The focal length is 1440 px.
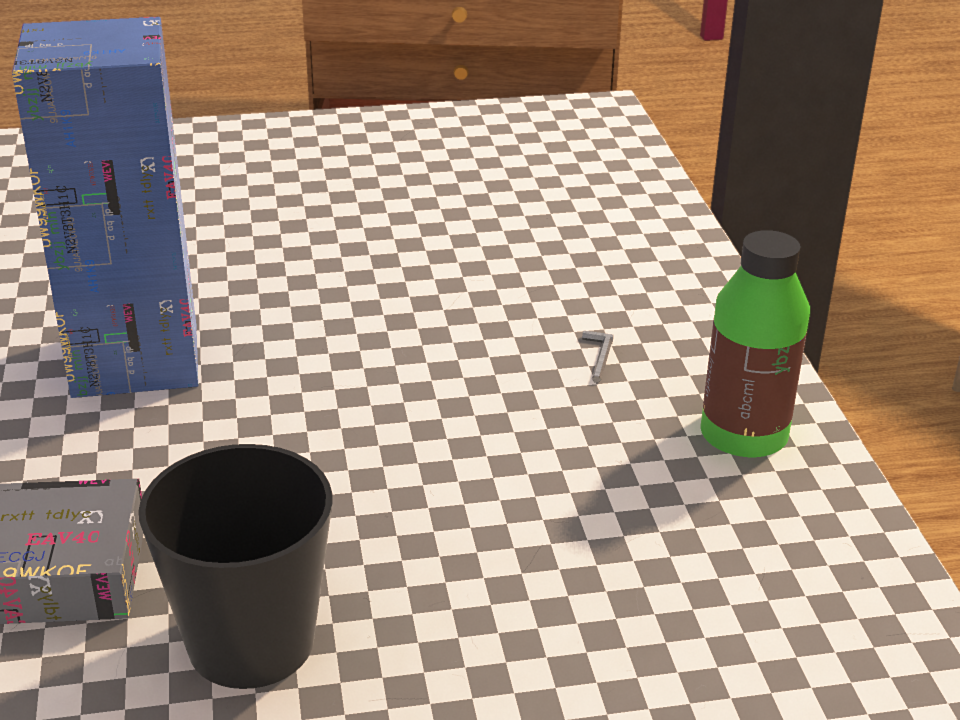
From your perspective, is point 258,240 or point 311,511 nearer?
point 311,511

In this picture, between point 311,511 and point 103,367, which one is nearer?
point 311,511

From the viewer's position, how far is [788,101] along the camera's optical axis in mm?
2109

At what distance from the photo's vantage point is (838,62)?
2.088m

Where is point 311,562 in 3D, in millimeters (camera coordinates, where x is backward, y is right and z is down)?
(-633, -74, 89)

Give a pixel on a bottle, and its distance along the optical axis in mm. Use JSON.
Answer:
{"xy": [756, 349], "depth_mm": 773}

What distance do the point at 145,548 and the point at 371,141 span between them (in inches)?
19.44

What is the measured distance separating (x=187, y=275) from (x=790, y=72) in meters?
1.430

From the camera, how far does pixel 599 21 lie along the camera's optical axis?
2.569 m

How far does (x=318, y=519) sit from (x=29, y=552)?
5.85 inches

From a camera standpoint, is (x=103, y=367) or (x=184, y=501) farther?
(x=103, y=367)

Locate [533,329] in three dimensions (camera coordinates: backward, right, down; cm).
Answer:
(-92.1, 3.4, -2.0)

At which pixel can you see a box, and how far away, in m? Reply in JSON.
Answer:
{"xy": [109, 202], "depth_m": 0.786}

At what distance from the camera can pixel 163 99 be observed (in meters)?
0.758

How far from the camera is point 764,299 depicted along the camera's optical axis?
2.505 ft

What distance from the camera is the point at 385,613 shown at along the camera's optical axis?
2.318 ft

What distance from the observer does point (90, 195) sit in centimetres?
78.1

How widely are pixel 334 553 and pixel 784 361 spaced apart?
0.863 ft

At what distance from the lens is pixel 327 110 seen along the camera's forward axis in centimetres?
119.4
